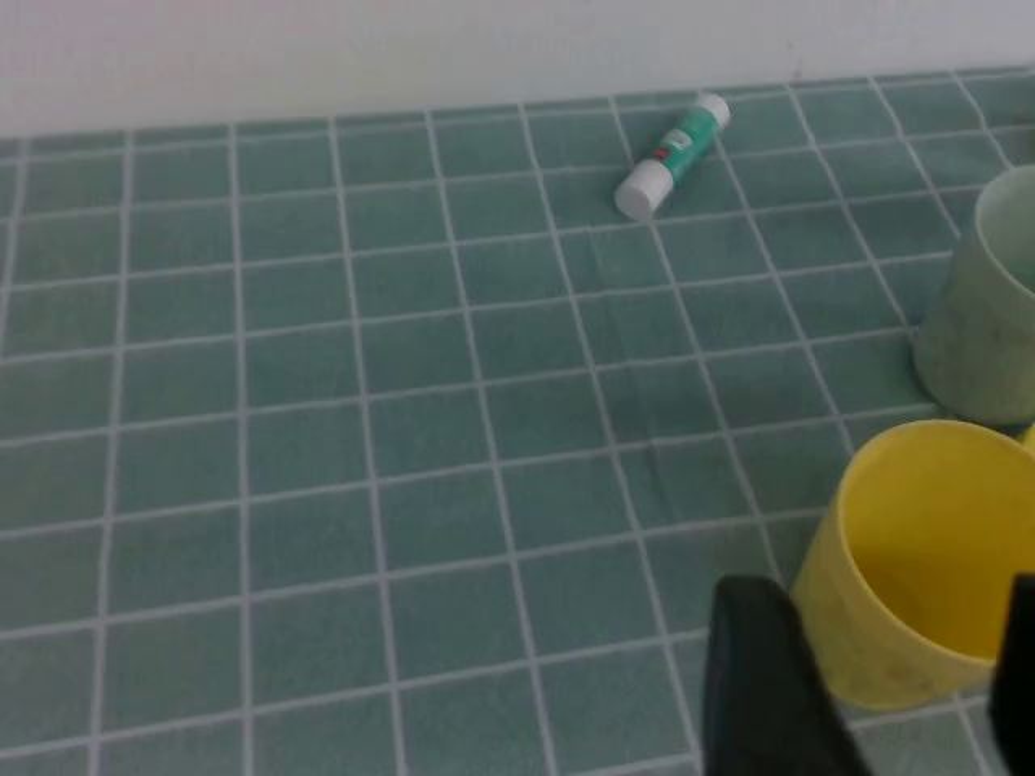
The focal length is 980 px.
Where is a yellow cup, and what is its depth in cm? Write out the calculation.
Location: (925, 537)
Edges: (859, 704), (979, 427)
Size in pixels = √((979 - 859)² + (704 - 427)²) = 302 px
Physical size ≈ 10.3 cm
Distance = focal length × physical size / size in pixels = 980 × 10.3 / 302 = 33.4 cm
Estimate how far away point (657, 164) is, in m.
0.472
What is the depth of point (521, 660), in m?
0.344
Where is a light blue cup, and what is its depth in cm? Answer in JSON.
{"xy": [975, 343], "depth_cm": 37.7}
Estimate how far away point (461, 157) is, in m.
0.495
